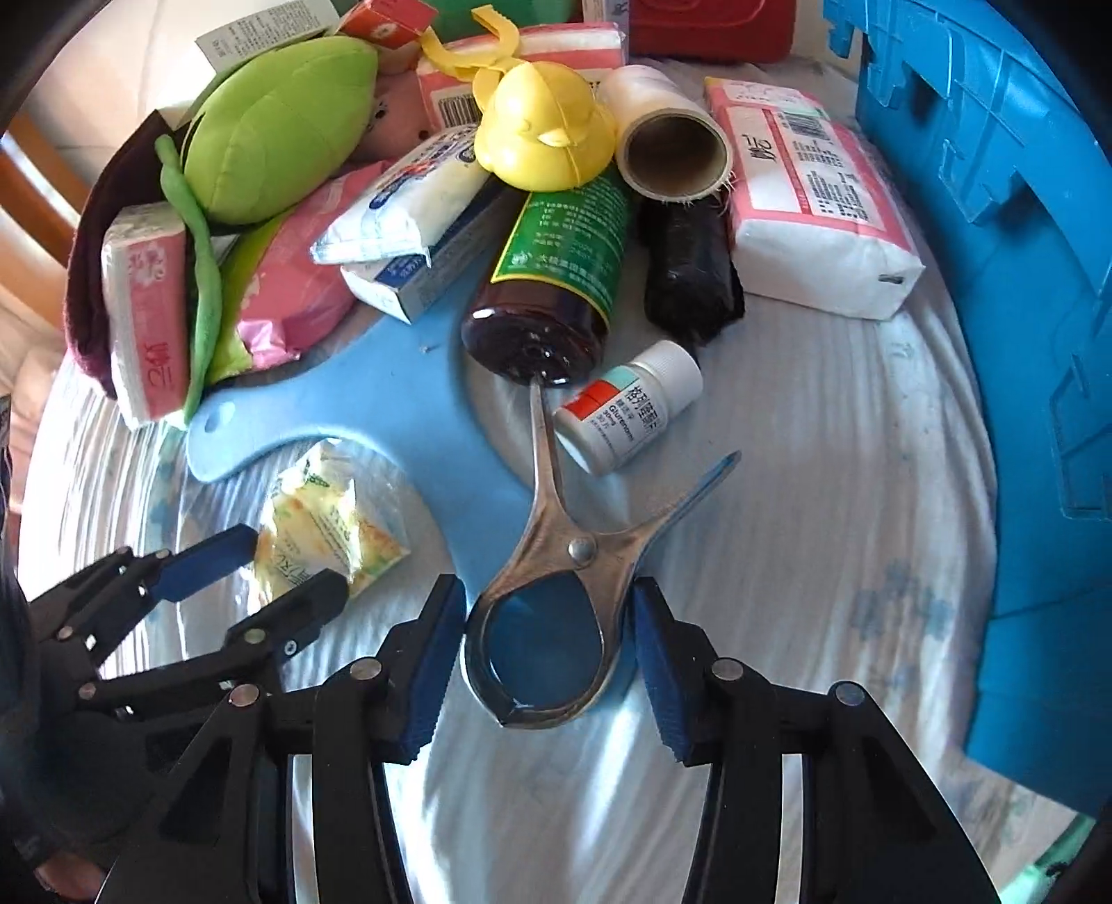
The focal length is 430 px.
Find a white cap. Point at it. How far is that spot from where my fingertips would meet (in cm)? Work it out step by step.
Where the fingertips would meet: at (552, 594), depth: about 12.9 cm
White cap: at (666, 359), depth: about 13.8 cm
Forward = object depth - fingertip depth = 13.8 - 12.9 = 0.9 cm
Right of the fingertips: about 3.8 cm
Down from the fingertips: about -7.6 cm
Straight-line distance = sqrt(forward^2 + right^2 + down^2) = sqrt(0.9^2 + 3.8^2 + (-7.6)^2) = 8.5 cm
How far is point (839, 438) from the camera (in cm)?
13.9
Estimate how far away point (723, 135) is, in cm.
11.1
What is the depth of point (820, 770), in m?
0.053
